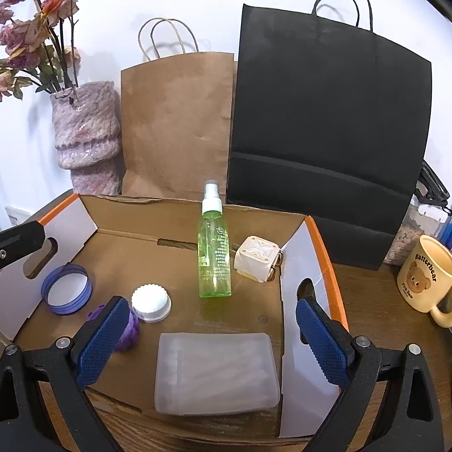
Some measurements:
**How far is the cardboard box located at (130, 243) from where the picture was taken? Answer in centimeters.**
around 28.6 centimeters

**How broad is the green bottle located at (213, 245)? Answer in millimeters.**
around 31 millimeters

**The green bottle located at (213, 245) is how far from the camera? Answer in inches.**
around 8.2 inches

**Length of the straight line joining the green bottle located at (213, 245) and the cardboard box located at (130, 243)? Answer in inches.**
around 5.5 inches

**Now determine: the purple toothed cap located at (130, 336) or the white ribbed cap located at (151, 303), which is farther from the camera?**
the white ribbed cap

